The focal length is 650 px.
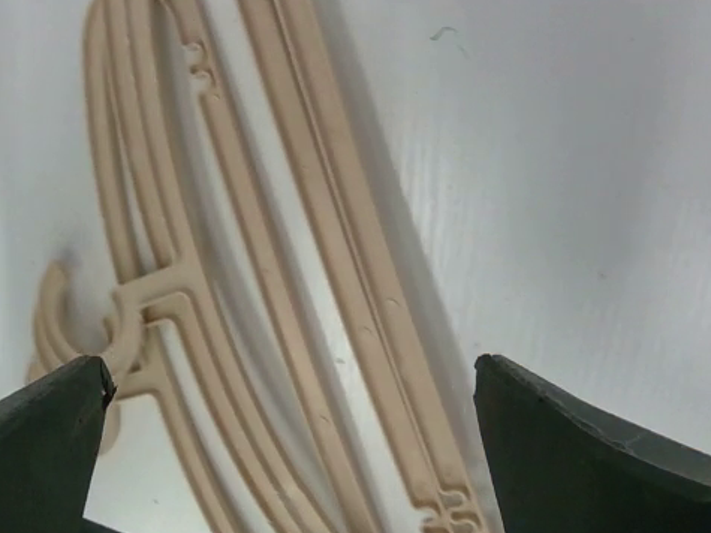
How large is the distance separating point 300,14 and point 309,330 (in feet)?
0.487

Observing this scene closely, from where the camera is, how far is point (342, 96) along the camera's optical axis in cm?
30.1

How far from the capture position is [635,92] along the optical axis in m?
0.259

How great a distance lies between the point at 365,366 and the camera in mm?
312

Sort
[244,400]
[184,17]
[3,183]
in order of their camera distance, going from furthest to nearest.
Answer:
[3,183], [244,400], [184,17]

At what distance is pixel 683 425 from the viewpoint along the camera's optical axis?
272mm

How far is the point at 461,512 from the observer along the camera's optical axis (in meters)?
0.303

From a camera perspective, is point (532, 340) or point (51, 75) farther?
point (51, 75)

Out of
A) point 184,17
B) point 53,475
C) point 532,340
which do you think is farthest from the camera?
point 184,17

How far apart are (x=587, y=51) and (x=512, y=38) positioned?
0.096ft

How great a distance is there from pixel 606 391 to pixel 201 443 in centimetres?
22.0

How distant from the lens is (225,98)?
1.043ft

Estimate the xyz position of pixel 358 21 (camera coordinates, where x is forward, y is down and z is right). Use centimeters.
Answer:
(29.3, -10.8, 0.0)

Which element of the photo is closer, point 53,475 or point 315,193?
point 53,475

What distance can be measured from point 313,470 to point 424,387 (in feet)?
0.276

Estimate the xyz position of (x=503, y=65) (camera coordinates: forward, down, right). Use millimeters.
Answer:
(274, -82, 60)

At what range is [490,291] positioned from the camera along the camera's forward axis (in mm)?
291

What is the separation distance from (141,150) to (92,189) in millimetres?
53

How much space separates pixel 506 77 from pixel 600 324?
10.9 centimetres

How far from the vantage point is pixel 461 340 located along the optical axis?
0.300m

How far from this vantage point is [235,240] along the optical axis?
0.335m

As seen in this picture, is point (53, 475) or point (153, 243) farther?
point (153, 243)

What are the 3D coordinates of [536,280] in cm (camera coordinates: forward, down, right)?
(28.4, 0.6, 7.6)
